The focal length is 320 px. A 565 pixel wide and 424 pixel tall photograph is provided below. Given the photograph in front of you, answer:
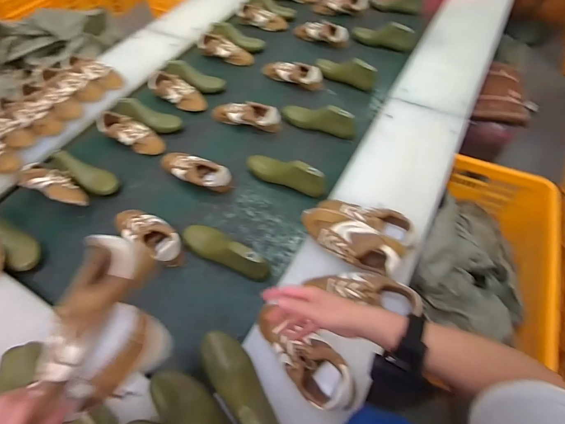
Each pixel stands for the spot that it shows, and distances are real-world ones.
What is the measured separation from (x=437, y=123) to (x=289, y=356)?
30.50 inches

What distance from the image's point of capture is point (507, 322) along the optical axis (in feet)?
2.61

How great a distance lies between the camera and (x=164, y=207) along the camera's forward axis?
945mm

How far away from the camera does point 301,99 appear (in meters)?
1.10

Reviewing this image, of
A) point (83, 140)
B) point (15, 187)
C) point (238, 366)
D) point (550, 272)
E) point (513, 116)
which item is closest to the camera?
point (238, 366)

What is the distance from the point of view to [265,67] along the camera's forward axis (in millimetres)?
1200

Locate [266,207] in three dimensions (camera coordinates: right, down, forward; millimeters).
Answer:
(-43, -12, 874)

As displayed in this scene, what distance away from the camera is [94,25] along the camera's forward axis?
129.4cm

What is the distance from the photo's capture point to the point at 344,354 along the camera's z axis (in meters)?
0.64

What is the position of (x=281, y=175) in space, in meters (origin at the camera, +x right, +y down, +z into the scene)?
(-0.004, -0.102, 0.870)

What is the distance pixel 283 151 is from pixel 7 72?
121.8 centimetres

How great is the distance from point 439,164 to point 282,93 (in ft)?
1.96

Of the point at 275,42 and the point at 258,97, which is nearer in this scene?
the point at 258,97

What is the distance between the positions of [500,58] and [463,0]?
39.23 inches

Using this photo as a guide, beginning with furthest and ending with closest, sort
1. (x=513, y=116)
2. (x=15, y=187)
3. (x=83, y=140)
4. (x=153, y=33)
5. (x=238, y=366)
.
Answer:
(x=153, y=33), (x=513, y=116), (x=83, y=140), (x=15, y=187), (x=238, y=366)

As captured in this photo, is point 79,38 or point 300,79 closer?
point 300,79

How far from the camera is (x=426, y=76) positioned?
109.6 centimetres

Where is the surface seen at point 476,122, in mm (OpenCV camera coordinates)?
(814, -377, 1329)

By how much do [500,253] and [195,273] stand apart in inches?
36.65

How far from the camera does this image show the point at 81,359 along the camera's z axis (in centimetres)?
32.7

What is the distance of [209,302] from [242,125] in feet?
2.05

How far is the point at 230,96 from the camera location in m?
1.15

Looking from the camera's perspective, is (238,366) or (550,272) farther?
(550,272)
